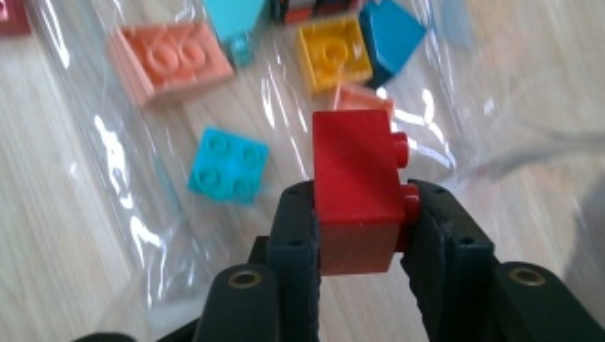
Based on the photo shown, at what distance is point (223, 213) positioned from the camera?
211mm

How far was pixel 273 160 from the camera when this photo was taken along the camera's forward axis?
21.7 centimetres

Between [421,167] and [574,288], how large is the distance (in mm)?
132

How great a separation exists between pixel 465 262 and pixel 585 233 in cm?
23.6

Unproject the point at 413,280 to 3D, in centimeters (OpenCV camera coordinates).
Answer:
(2.6, 2.5, 8.9)

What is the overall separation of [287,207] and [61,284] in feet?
0.536

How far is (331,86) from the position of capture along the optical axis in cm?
20.3

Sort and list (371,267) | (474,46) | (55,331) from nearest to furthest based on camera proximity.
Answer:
1. (371,267)
2. (55,331)
3. (474,46)

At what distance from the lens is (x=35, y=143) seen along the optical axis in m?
0.200

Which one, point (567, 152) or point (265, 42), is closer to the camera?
point (265, 42)

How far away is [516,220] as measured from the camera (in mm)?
237

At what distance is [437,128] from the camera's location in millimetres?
233

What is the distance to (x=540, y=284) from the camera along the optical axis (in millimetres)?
64

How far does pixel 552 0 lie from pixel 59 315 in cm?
34.0

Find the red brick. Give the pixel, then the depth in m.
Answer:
(357, 192), 0.088 m

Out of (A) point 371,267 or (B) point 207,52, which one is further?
(B) point 207,52

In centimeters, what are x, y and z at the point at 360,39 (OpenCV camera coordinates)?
(3.0, -6.7, 20.5)

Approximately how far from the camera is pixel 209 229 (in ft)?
0.686
